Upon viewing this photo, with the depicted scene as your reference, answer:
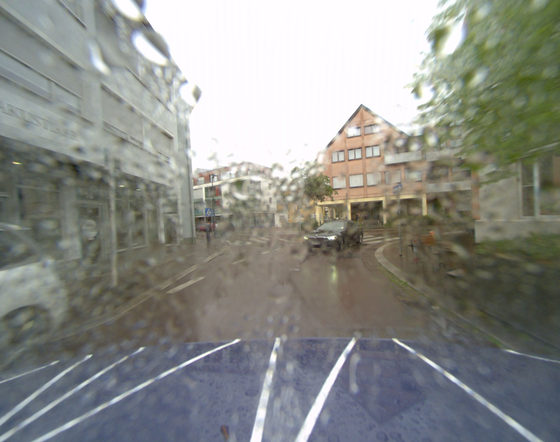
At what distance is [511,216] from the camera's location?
7105mm

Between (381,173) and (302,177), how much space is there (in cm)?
1305

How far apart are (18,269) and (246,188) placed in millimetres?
40533

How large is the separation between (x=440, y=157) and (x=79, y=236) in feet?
31.3

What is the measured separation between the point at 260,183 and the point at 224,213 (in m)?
9.78

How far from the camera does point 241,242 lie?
18590 mm

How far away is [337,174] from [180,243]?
20.2 metres

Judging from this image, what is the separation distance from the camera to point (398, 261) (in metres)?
8.13

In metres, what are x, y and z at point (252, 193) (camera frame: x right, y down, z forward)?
(-5.06, -4.98, 41.75)

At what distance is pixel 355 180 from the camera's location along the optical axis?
27.6 m

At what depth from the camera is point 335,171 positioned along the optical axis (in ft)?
93.4

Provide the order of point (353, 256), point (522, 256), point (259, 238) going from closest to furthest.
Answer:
point (522, 256), point (353, 256), point (259, 238)

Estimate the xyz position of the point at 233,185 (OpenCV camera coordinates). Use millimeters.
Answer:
(-9111, -6875, 44120)

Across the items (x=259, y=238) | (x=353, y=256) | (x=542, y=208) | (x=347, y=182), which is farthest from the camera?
(x=347, y=182)

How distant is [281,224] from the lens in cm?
4502

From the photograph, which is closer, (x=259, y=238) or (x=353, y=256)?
(x=353, y=256)

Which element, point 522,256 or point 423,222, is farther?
point 423,222

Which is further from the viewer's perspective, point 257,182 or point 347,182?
point 257,182

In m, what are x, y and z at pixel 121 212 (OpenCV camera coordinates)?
(-6.50, -0.33, 9.28)

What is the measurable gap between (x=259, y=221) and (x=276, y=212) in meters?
6.42

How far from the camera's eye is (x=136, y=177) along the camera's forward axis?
841 cm

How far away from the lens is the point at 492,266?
312 centimetres

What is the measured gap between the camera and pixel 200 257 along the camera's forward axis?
11533 millimetres
